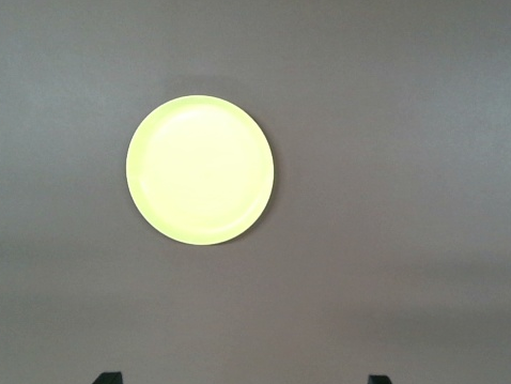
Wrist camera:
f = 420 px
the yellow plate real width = 18.5cm
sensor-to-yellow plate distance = 52.8cm
